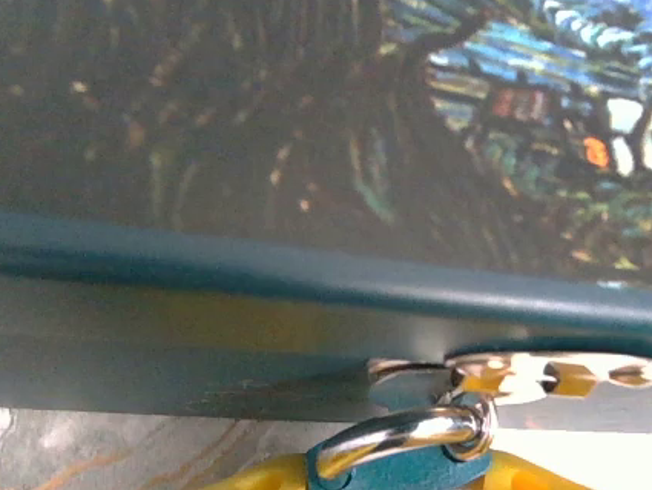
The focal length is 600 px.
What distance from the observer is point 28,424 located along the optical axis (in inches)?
3.93

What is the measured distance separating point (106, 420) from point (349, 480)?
0.050 m

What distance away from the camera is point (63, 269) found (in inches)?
1.75

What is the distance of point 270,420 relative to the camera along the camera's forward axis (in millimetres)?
105

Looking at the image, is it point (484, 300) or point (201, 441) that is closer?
point (484, 300)

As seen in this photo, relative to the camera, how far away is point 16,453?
0.098m

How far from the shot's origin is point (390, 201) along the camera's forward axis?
0.163 feet

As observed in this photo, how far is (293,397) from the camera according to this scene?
0.278 ft

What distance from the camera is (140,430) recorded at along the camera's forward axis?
103 millimetres

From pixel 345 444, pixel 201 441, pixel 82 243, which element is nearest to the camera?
pixel 82 243

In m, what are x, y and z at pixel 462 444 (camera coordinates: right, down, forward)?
(0.016, 0.024, 0.071)

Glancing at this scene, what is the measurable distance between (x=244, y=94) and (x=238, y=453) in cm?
7.3

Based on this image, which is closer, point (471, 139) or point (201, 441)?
point (471, 139)

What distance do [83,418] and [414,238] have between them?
0.252 ft

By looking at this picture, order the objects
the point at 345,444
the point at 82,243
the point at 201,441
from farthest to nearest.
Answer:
1. the point at 201,441
2. the point at 345,444
3. the point at 82,243

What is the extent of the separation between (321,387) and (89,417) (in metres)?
0.047

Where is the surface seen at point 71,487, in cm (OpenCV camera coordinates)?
(-4.1, 3.9, 9.8)

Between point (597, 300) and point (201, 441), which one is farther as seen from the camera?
point (201, 441)

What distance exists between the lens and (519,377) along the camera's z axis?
0.064 m

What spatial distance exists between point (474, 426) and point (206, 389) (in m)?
0.035

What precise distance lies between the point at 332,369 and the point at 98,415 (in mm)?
53

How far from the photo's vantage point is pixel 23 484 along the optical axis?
3.81 inches

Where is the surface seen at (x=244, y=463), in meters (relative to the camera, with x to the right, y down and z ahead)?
(-0.014, 0.038, 0.104)
